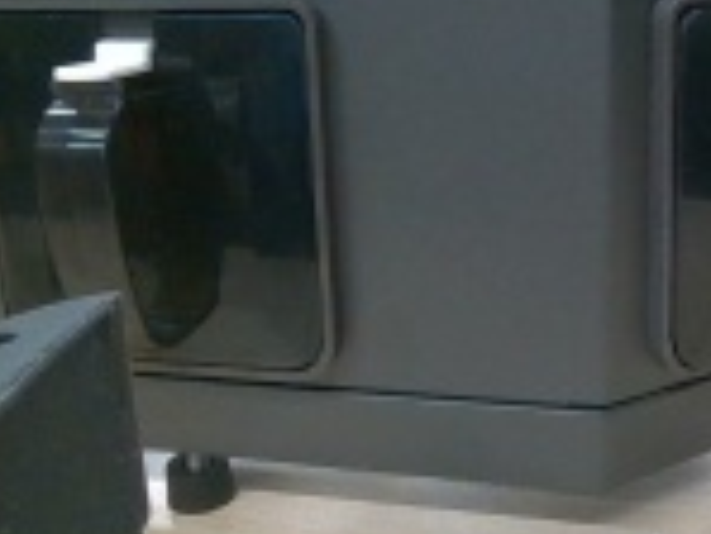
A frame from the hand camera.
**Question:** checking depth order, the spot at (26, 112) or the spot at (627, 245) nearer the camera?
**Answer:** The spot at (627, 245).

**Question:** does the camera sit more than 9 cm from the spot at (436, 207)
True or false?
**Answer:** True.

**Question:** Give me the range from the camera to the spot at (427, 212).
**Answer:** 15.9 cm.

